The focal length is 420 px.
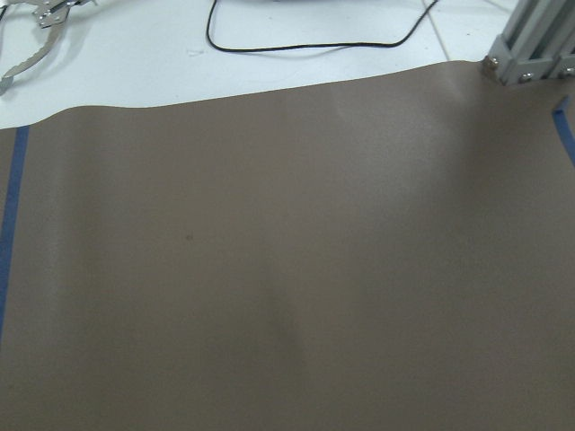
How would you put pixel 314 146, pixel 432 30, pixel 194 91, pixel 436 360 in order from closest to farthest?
pixel 436 360, pixel 314 146, pixel 194 91, pixel 432 30

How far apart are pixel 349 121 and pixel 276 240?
0.111m

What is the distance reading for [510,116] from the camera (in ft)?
1.030

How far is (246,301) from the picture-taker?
0.847 feet

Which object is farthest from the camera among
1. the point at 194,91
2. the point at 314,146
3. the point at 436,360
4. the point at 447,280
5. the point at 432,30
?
the point at 432,30

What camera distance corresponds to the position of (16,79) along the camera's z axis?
48.6 cm

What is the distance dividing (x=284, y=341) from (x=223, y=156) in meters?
0.139

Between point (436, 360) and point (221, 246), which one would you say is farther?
point (221, 246)

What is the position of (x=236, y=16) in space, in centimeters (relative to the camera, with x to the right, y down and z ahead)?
(-6.4, -25.3, 52.5)

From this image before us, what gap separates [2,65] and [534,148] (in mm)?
571

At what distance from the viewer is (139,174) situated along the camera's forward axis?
11.82 inches

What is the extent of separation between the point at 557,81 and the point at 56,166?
38.5cm

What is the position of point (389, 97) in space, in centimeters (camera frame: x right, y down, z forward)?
(7.9, -9.4, 32.5)

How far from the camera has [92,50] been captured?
1.656 ft

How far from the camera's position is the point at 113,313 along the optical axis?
256mm

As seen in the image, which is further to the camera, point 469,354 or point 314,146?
point 314,146

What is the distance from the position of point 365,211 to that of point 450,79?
13.8 centimetres

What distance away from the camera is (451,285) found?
259mm

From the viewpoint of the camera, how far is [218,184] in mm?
295

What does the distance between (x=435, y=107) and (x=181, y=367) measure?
257mm

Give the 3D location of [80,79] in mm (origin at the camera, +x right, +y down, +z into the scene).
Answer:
(-241, -161, 485)

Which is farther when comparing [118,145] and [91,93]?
[91,93]

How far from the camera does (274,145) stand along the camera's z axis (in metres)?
0.309
